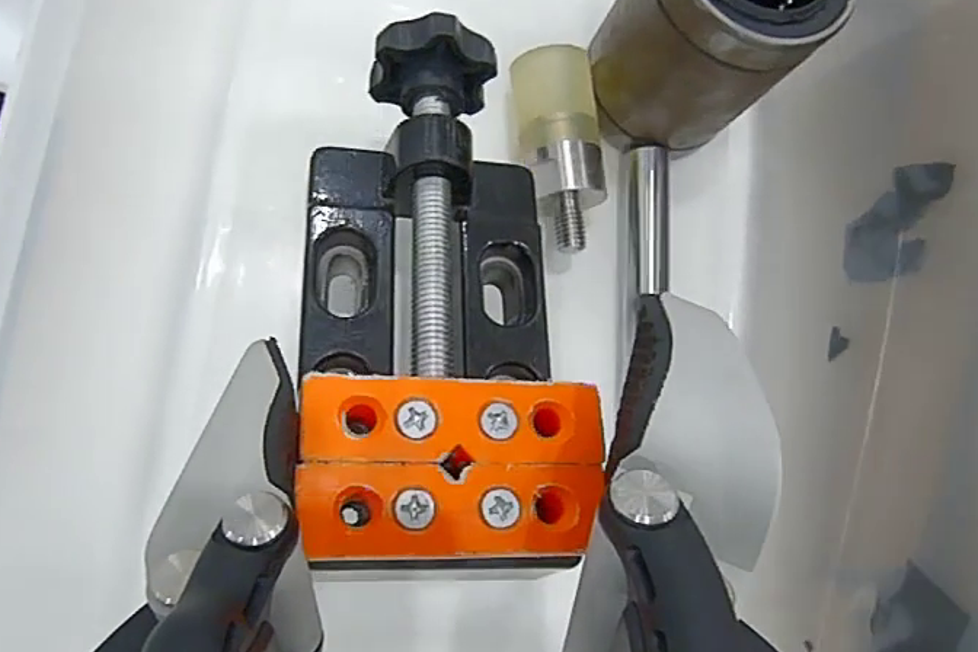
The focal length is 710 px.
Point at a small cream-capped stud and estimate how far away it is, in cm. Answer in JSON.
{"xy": [558, 118], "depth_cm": 20.5}
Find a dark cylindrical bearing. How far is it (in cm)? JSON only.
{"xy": [726, 12], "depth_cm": 16.1}
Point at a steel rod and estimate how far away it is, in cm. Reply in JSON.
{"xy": [651, 229], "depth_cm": 22.1}
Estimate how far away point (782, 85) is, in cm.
22.6
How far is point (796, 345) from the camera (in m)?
0.203
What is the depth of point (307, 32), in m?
0.221
